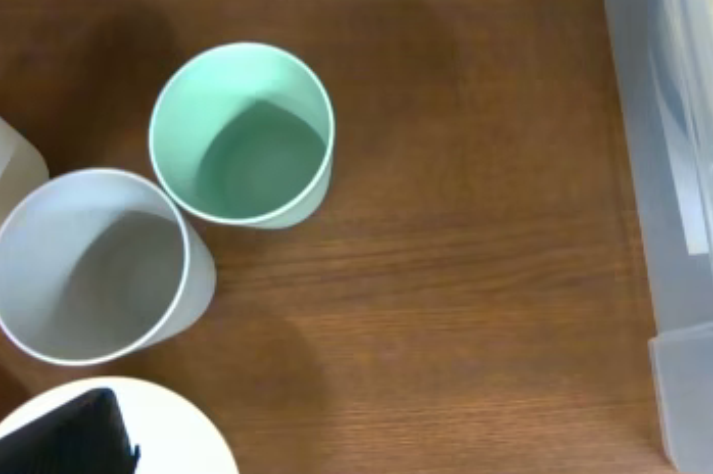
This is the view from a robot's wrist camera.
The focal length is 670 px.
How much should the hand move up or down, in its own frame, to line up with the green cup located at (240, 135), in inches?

down: 2.2 in

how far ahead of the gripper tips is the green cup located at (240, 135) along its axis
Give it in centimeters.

25.4 cm

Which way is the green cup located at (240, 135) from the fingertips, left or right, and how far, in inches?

left: 4.4 in

